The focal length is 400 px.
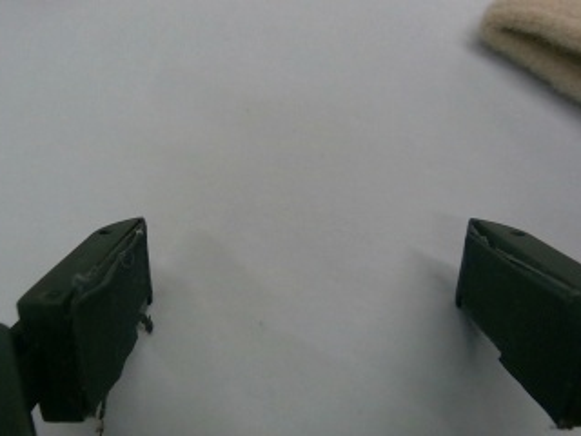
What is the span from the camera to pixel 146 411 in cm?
8.9

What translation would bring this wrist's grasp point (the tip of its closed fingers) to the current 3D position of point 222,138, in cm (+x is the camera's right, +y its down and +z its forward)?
(-2.5, -3.2, 1.6)

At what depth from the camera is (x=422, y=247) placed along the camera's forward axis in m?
0.11

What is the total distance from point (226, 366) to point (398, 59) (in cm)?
12.6

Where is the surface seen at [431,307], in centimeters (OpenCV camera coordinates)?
(3.7, 2.4, 10.5)

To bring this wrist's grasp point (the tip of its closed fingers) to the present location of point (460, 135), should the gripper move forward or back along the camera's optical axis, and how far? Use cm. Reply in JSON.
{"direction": "forward", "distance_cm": 2.2}

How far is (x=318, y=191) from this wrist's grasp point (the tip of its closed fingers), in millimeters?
17

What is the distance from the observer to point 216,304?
10.2 centimetres

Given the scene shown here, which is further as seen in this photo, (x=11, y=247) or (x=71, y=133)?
(x=71, y=133)

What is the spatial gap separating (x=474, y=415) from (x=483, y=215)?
5.6 cm

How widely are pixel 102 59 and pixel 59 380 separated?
0.13m

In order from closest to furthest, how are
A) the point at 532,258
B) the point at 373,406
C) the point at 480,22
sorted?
the point at 532,258, the point at 373,406, the point at 480,22

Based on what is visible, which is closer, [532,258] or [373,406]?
[532,258]

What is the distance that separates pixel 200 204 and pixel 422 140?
0.247 feet

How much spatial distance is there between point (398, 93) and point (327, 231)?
63mm

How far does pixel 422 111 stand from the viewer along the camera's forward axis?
0.14 m

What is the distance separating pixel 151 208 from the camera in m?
0.12

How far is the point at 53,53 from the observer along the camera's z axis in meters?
0.14

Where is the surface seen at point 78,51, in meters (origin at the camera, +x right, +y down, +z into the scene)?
(-0.081, -0.064, 0.146)

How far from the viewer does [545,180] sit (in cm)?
12.8

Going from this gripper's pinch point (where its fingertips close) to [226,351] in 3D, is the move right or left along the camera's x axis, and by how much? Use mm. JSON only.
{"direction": "left", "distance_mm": 19}

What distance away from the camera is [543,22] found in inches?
5.44

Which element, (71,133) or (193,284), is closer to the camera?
(193,284)

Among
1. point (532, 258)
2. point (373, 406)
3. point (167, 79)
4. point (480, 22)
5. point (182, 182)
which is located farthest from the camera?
point (480, 22)

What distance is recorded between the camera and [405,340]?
0.10 meters

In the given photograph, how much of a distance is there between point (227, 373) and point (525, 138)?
0.398 ft

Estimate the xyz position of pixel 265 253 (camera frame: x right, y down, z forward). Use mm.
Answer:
(-7, 10, 110)
